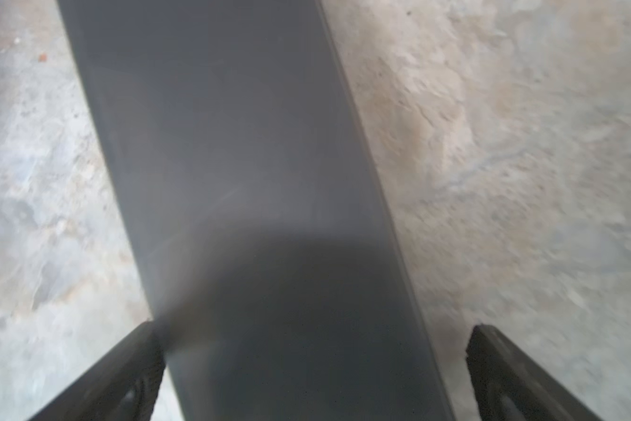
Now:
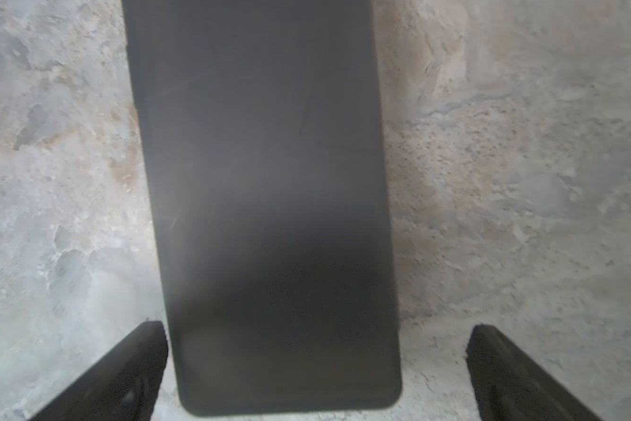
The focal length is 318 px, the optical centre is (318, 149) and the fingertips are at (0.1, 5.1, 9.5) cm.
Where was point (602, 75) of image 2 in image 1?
[626, 106]
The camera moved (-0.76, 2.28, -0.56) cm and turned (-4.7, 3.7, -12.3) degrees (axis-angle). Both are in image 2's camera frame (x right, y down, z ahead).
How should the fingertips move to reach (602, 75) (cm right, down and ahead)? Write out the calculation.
Same point in image 1: (626, 106)
Lens distortion: small
With the camera's turn undone = (626, 106) rotated by (4.7, -3.7, 12.3) degrees = (595, 144)
Shift in y = 144 - 75 = 69 px
Pixels from centre = 144 - 149 = -5 px
Depth = (focal length * move down - pixels from centre * move ahead) / shift = (318 * 2.28 - (-5) * (-0.56)) / 69 = (725.04 - 2.8) / 69 = 722.24 / 69 = 10.5 cm
Right of the camera = (x - centre x) * depth / focal length = (602 - 318) * 10.5 / 318 = 9.4 cm
Down from the camera = (y - centre y) * depth / focal length = (75 - 149) * 10.5 / 318 = -2.4 cm
From the fingertips = (right, down, depth) - fingertips = (9.4, -2.4, 10.5) - (0.1, 5.1, 9.5) = (9.3, -7.5, 1.0) cm
Between the fingers? no
